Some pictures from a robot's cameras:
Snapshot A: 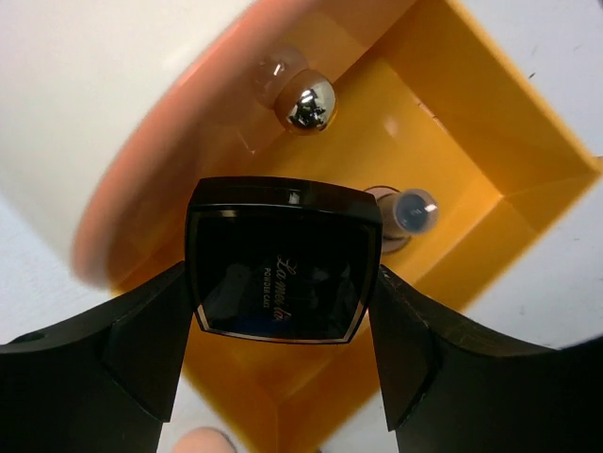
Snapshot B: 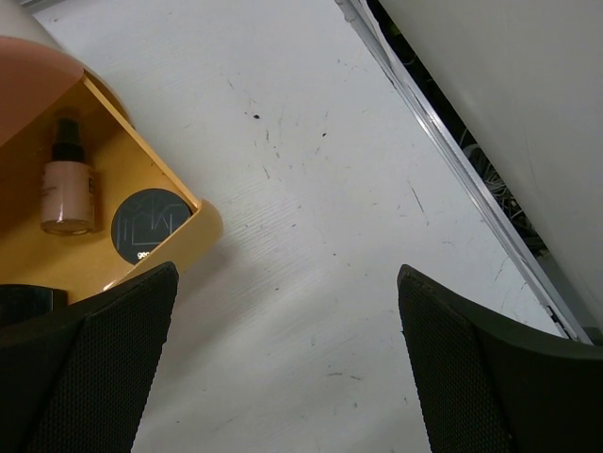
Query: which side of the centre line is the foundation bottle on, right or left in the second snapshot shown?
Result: Left
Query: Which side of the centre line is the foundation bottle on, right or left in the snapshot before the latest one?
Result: Right
